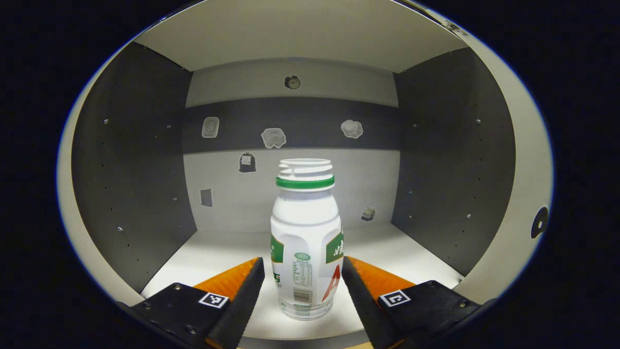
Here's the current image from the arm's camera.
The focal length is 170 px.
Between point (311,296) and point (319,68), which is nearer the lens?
point (311,296)
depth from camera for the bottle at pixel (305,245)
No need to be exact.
9 cm
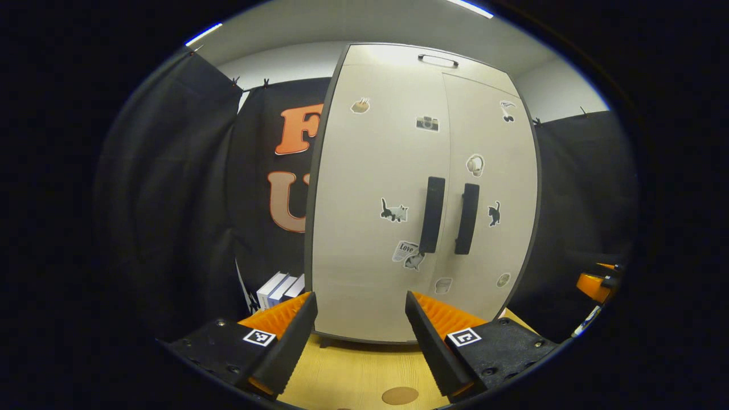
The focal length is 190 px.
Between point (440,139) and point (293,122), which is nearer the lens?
point (440,139)
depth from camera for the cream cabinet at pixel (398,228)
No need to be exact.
32 cm
